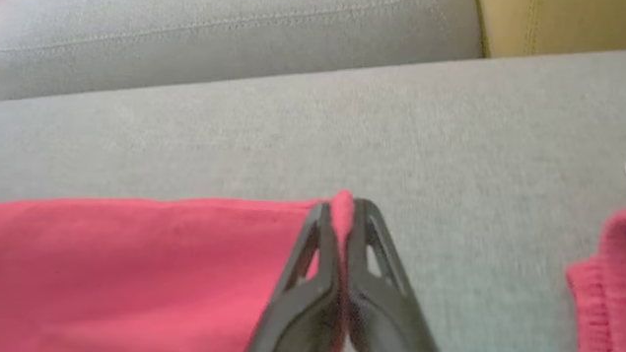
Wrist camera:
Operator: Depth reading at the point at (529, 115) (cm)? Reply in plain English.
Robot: Depth: 24.5cm.
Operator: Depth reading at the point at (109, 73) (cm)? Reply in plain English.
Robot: Depth: 52.3cm.
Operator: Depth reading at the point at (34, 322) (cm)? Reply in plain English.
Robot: Depth: 16.8cm.
